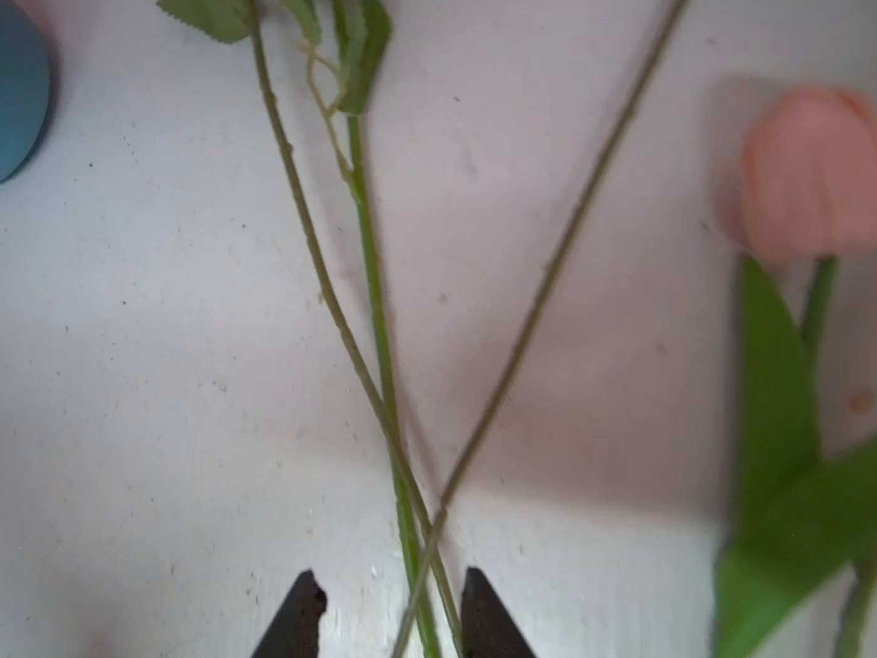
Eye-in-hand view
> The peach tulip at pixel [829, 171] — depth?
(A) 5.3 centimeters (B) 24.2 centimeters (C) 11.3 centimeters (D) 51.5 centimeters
C
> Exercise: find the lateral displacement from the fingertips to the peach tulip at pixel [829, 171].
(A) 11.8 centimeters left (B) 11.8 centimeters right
B
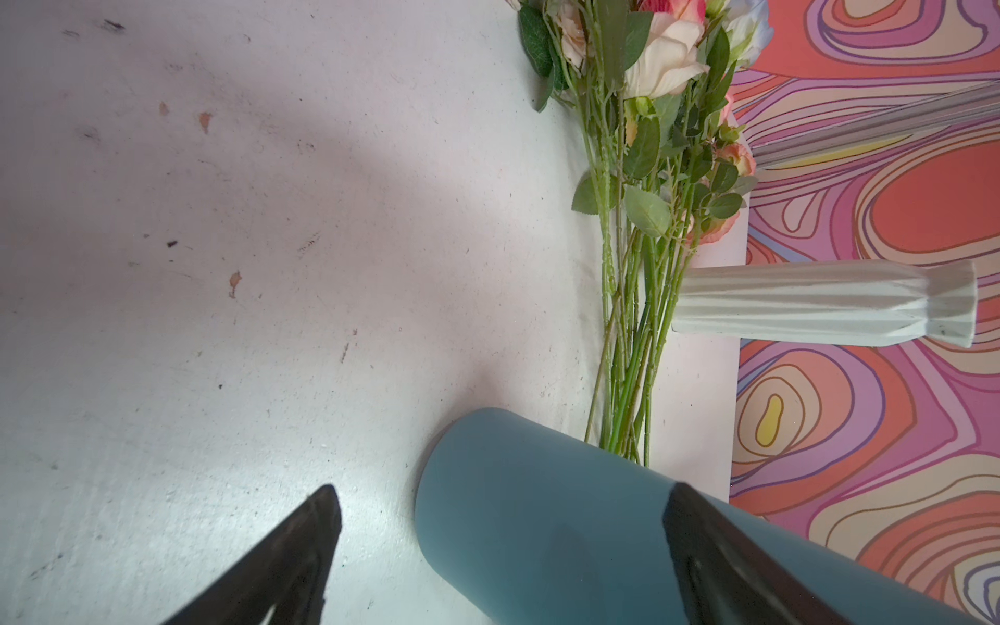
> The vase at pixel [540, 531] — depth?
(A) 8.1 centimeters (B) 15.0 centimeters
B
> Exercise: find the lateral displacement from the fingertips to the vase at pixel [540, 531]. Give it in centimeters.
1.6 centimeters right.
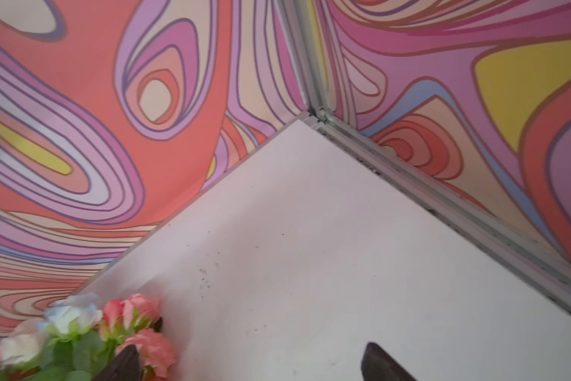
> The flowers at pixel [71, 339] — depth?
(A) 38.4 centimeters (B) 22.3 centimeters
A
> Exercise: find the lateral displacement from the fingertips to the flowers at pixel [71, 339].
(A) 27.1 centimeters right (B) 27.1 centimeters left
B
